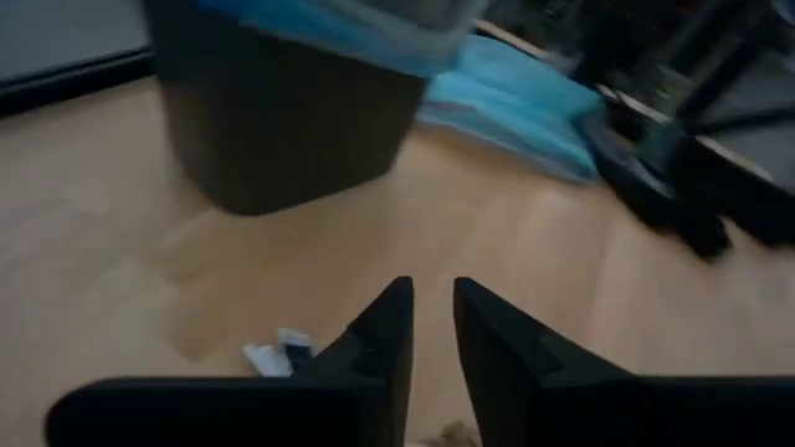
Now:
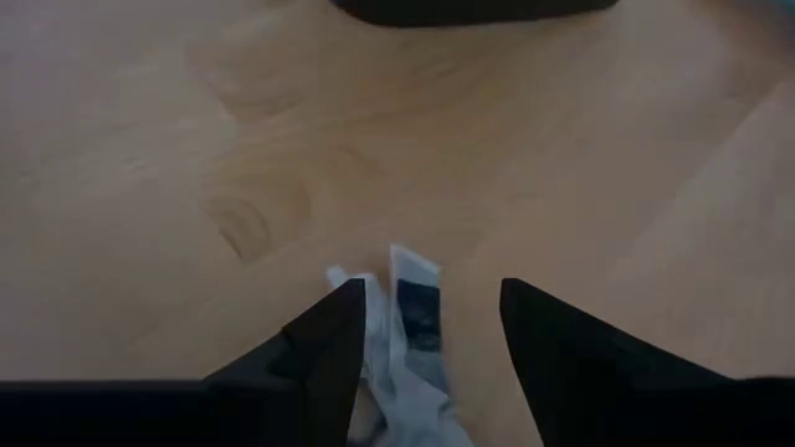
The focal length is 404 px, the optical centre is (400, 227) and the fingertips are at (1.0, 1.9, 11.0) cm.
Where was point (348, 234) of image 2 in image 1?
[251, 328]
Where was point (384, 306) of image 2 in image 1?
[280, 359]
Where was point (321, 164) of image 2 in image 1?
[229, 298]
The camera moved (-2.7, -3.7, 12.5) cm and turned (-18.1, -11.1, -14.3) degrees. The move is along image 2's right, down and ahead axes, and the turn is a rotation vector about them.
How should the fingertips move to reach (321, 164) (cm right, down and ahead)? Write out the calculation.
In image 1: (229, 298)
Lens distortion: small
With the camera's turn undone = (229, 298) rotated by (18.1, 11.1, 14.3) degrees = (318, 137)
Shift in y = 137 − 164 = -27 px
Pixels from centre = 137 − 227 = -90 px
Depth = (focal length × move down − pixels from centre × move ahead) / shift = (404 × (-3.7) − (-90) × 12.5) / (-27) = (-1494.8 − (-1125)) / (-27) = -369.8 / (-27) = 13.7 cm
Right of the camera = (x − centre x) × depth / focal length = (321 − 400) × 13.7 / 404 = -2.7 cm
Down from the camera = (y − centre y) × depth / focal length = (164 − 227) × 13.7 / 404 = -2.1 cm
From the fingertips = (right, down, depth) − fingertips = (-2.7, -2.1, 13.7) − (1.0, 1.9, 11.0) = (-3.7, -4.0, 2.7) cm
Between the fingers? no
